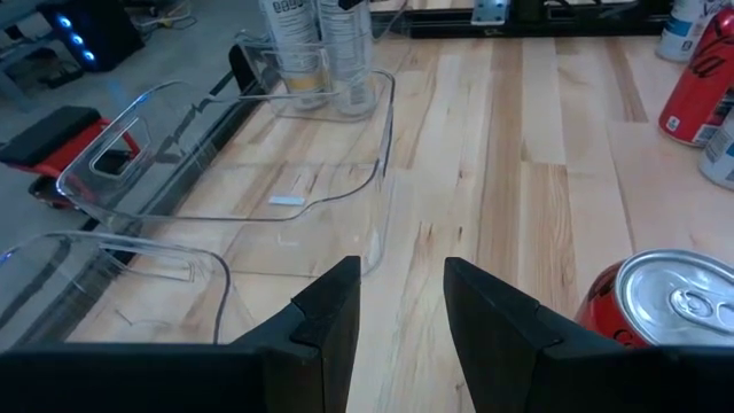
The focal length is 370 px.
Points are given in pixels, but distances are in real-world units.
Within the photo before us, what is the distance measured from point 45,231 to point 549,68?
2.122 metres

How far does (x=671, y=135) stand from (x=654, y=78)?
12.8cm

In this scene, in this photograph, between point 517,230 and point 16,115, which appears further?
point 16,115

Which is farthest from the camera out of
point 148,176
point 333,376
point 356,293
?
point 148,176

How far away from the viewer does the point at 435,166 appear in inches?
15.71

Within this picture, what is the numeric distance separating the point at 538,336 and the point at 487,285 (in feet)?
0.075

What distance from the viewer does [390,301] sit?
0.980 ft

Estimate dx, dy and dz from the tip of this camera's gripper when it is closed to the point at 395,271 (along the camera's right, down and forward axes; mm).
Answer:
(11, 33, 208)

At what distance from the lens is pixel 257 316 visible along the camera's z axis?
306 mm

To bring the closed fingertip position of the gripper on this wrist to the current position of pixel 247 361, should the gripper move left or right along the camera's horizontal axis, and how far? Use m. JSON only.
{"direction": "left", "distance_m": 0.022}

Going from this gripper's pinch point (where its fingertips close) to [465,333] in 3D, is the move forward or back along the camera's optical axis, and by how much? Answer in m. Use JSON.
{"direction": "back", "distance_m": 0.021}

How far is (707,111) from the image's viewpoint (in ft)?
1.101

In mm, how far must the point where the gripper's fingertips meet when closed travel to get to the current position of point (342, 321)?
39

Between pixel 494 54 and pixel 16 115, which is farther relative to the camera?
pixel 16 115

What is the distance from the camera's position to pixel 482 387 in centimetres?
8.0

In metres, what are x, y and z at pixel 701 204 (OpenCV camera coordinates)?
(0.288, -0.005, 0.320)

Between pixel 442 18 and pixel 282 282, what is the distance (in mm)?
530

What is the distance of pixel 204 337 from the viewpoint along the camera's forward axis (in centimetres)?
29.8

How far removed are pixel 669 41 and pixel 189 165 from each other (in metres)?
0.612

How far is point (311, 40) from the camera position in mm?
434

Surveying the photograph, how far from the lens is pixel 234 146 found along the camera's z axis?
0.476 metres

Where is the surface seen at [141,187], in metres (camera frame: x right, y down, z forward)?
(-0.237, -0.023, 0.382)

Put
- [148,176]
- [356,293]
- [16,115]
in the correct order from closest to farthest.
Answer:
[356,293]
[148,176]
[16,115]

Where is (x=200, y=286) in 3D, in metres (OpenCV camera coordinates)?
(-0.154, 0.069, 0.334)

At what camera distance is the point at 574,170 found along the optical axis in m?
0.369

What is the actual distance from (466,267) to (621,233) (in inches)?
11.25
